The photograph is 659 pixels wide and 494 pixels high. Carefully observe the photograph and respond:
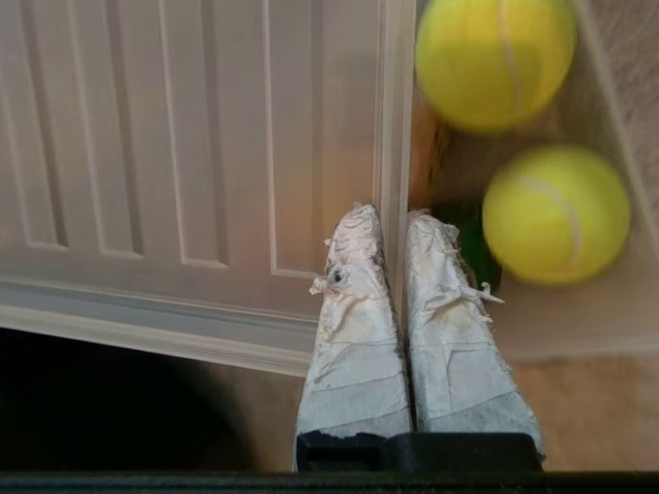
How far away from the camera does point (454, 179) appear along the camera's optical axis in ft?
0.866

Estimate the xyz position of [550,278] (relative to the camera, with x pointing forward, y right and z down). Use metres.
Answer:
(0.205, 0.106, 0.015)

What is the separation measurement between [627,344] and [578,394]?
0.186 feet

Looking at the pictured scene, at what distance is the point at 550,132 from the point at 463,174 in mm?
52

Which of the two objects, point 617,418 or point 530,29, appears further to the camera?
point 617,418

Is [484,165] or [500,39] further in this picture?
[484,165]

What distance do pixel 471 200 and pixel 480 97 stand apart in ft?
0.307

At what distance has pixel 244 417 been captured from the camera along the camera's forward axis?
53.5cm

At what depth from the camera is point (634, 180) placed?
8.66 inches

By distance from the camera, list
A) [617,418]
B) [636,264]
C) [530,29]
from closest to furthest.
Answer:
[530,29] < [636,264] < [617,418]

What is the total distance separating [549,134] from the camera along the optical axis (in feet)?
0.754

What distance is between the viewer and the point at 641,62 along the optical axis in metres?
0.196

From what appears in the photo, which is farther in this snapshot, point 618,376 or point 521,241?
point 618,376

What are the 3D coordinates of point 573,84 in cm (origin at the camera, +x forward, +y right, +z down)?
(21.4, 12.2, -8.1)

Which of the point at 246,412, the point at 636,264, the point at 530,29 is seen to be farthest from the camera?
the point at 246,412

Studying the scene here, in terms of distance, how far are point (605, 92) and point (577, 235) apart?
3.06 inches

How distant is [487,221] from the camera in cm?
21.8

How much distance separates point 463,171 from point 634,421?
0.699 ft

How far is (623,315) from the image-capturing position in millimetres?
258

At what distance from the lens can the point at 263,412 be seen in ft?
1.680

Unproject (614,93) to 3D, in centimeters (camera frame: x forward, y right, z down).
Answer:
(20.7, 13.9, -7.5)

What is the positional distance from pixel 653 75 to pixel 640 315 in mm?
139

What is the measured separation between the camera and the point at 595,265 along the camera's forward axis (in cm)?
19.5
